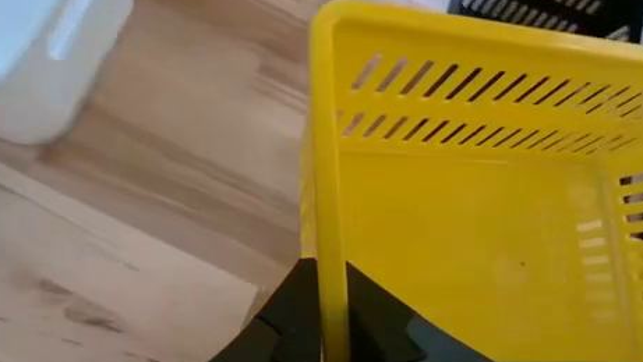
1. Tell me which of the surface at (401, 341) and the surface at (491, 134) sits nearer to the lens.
The surface at (401, 341)
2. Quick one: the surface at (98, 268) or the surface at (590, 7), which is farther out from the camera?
The surface at (590, 7)
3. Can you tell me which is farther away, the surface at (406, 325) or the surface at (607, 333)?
The surface at (607, 333)
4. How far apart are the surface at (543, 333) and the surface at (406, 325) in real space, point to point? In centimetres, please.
14.3 cm
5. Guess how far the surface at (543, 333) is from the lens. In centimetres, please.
18.6 cm
